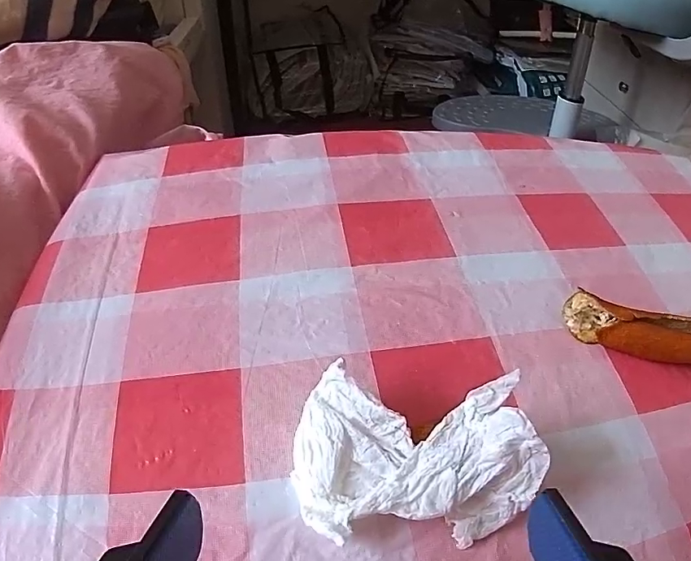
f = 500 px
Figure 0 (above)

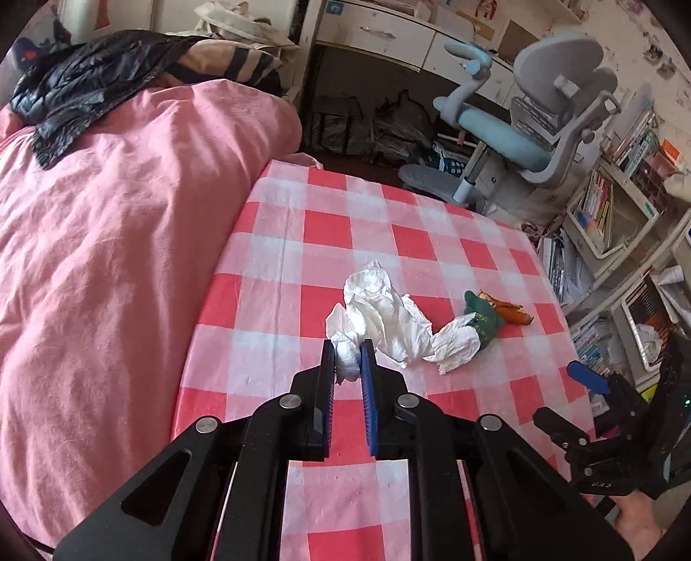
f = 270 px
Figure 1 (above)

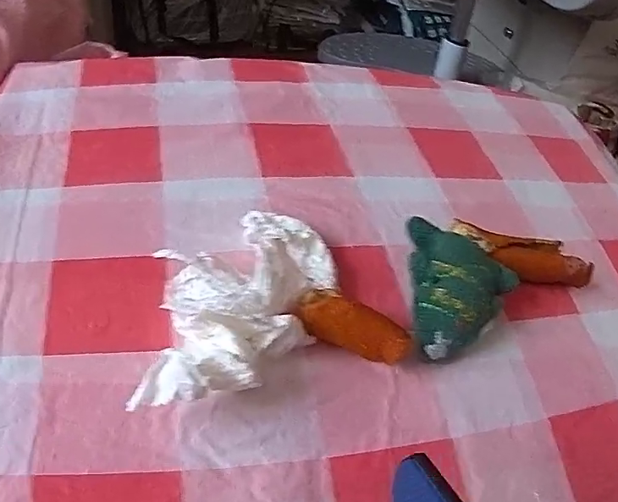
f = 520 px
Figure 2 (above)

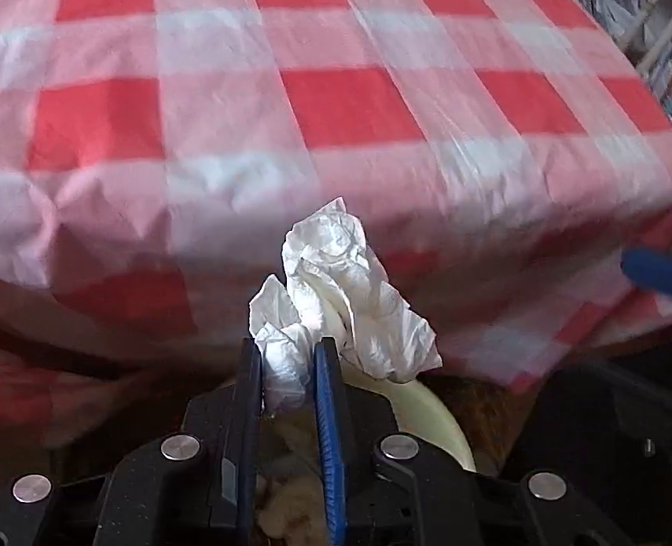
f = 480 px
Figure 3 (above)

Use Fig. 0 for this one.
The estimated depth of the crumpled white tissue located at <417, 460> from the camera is 6.2 in.
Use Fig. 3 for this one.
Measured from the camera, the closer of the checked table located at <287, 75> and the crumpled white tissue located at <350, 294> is the crumpled white tissue.
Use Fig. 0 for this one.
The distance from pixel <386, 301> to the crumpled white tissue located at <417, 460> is 3.8 in.
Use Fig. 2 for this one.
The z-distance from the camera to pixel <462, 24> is 33.7 in.
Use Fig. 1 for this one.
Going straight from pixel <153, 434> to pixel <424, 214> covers 16.2 in.
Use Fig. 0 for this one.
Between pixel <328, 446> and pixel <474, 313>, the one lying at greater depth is pixel <474, 313>.
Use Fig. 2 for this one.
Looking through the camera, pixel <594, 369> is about 9.7 in away.
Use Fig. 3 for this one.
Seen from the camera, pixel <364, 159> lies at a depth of 7.8 in.
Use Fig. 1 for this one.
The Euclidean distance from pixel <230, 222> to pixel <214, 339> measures 5.4 in.
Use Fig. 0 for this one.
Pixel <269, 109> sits 49.7 in from the camera.
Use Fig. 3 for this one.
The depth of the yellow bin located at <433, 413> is 13.4 in.
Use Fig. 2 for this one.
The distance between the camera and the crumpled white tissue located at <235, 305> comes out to 8.0 in.
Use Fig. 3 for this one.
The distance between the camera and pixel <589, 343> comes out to 15.6 in.
